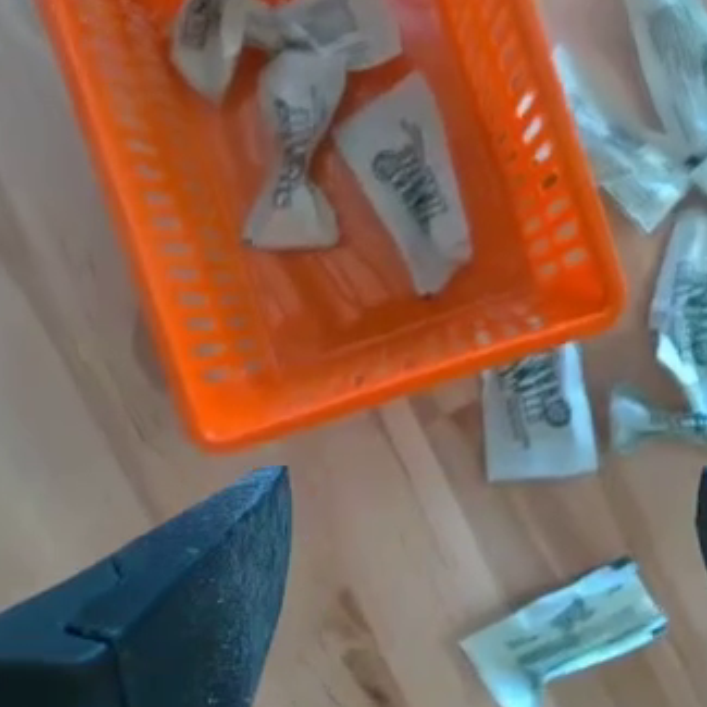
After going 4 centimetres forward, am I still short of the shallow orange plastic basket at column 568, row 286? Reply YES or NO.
YES
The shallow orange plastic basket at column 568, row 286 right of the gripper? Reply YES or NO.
YES
